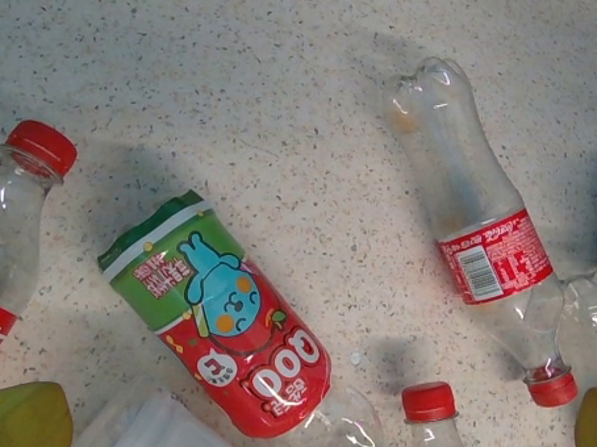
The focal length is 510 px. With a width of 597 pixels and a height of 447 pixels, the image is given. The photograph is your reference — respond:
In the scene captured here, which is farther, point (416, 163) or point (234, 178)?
point (416, 163)

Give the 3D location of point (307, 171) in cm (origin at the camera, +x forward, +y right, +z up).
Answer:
(34.1, 0.6, 3.4)

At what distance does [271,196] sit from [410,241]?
0.347ft

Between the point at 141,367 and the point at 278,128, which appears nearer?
the point at 141,367

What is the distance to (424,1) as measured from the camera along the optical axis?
42.1cm

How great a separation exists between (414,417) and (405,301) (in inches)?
3.15

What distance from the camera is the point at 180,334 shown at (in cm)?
23.8

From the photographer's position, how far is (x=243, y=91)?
1.107 feet

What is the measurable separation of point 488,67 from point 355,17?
129 millimetres

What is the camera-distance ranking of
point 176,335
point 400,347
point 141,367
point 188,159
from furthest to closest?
point 400,347 > point 188,159 > point 141,367 > point 176,335

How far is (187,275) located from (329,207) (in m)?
0.13

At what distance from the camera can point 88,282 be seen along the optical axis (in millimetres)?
275

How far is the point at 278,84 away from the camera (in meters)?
0.35

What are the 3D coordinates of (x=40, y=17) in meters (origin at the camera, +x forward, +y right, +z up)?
(0.299, -0.149, 0.119)

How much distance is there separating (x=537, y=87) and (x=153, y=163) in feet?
1.13

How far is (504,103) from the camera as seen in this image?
429 mm

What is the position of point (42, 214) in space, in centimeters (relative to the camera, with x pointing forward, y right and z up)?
(27.5, -13.6, 0.5)

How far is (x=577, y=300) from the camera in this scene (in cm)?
36.8

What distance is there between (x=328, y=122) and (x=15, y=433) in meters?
0.30

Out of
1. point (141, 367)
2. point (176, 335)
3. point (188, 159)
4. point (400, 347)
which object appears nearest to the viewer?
point (176, 335)

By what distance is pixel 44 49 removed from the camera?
0.29 meters

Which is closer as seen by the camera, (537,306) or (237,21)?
(537,306)

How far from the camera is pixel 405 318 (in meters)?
0.34
